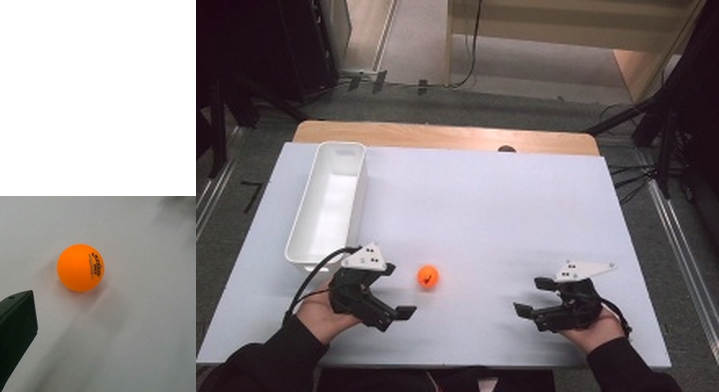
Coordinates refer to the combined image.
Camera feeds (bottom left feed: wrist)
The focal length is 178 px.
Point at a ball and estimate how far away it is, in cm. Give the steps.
Position in the image: (80, 267)
Edge pixels: (63, 250), (97, 284)
Size in pixels = √((97 - 63)² + (284 - 250)²) = 48 px
Physical size ≈ 3.9 cm
Depth = focal length × physical size / size in pixels = 178 × 3.9 / 48 = 14.5 cm
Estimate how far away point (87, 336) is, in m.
0.147
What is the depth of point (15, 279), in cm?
15.6
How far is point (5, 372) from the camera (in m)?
0.066
